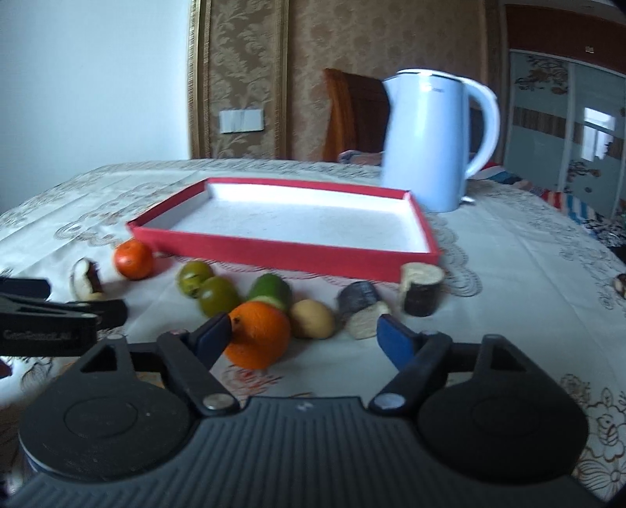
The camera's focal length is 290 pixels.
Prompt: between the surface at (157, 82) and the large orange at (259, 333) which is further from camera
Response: the surface at (157, 82)

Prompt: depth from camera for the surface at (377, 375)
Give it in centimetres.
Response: 16.5 cm

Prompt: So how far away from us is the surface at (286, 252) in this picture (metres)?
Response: 0.260 m

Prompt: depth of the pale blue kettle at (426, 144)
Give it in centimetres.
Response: 41.6 cm

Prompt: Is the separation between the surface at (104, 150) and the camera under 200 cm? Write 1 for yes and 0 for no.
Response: 1

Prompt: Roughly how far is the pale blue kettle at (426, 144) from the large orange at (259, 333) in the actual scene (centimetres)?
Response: 40.3 cm

